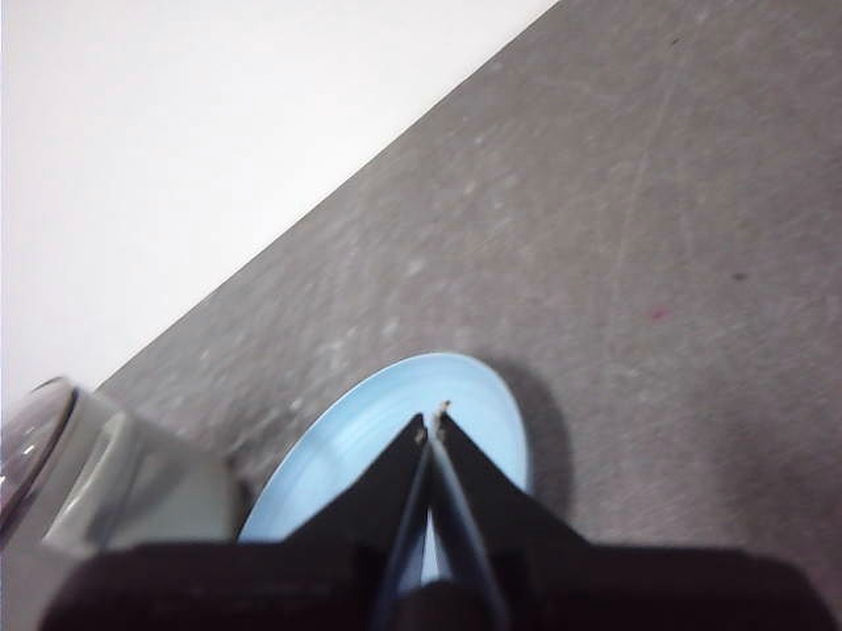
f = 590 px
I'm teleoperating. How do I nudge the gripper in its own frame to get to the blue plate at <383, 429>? Left: 2.8 cm, down: 12.1 cm, forward: 19.2 cm
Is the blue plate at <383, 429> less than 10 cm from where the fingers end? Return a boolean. False
